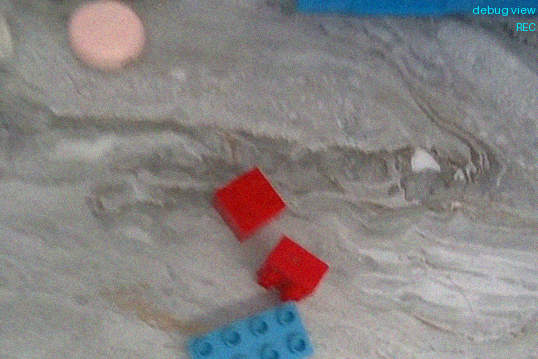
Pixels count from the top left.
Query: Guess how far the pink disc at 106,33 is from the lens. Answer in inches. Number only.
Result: 12.2
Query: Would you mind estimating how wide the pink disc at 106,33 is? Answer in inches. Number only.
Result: 1.9
